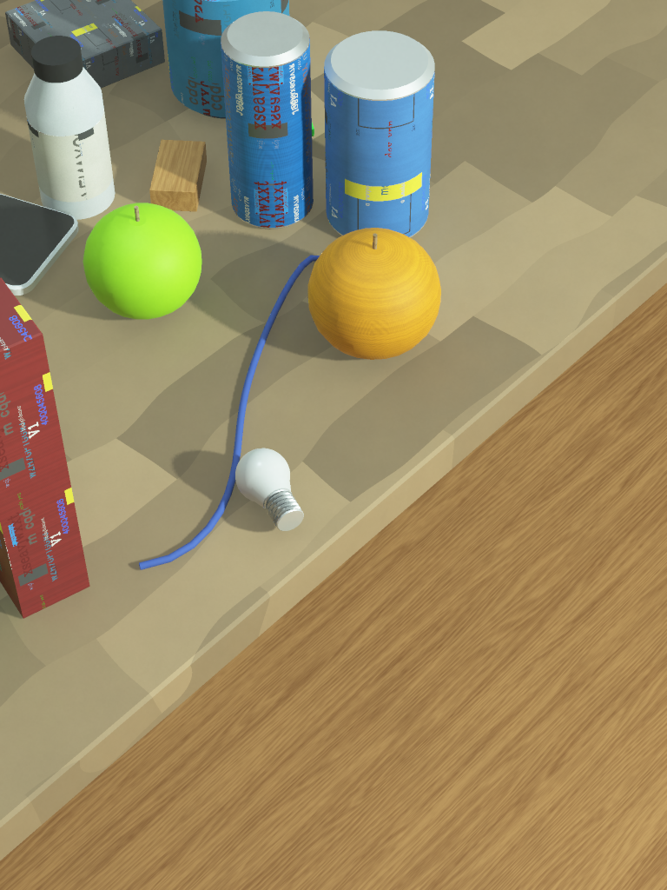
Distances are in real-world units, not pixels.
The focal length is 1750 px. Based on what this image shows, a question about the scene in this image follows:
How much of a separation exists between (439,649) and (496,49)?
2.281 ft

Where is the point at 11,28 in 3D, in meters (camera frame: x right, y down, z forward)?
(-0.227, -0.294, 1.237)

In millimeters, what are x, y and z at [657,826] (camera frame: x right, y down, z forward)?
(298, 352, 1614)

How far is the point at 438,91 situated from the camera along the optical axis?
121.7 cm

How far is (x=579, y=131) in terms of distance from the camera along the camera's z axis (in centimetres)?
118.7

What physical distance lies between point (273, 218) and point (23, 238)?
15.8 cm

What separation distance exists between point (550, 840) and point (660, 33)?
2.442 feet

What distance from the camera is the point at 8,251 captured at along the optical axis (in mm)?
1100

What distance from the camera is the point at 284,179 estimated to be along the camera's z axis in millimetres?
1090

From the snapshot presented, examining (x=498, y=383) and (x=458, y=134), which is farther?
(x=458, y=134)

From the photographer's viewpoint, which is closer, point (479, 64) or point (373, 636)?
point (479, 64)

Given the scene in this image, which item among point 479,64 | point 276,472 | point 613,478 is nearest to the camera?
point 276,472

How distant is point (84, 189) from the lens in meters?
1.114

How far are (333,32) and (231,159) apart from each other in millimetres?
216

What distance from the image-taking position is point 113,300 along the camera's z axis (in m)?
1.037

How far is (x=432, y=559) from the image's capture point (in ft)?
5.973

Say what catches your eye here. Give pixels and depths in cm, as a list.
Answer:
- can (268,118): 105.2 cm

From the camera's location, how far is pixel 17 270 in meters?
1.088
